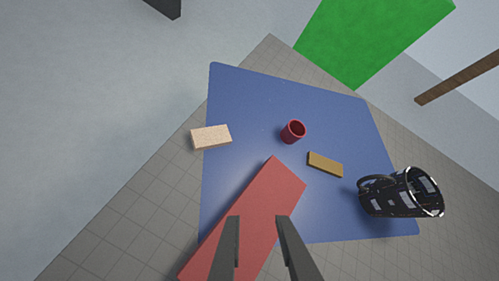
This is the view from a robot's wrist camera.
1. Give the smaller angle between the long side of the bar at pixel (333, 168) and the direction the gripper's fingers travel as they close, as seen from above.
14°
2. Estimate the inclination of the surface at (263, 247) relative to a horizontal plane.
0°
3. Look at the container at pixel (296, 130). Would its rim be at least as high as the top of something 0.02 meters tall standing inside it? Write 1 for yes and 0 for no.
1
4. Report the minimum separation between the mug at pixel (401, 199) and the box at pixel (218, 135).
0.28 meters
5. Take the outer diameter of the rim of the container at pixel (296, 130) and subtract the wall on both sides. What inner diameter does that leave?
0.04 meters
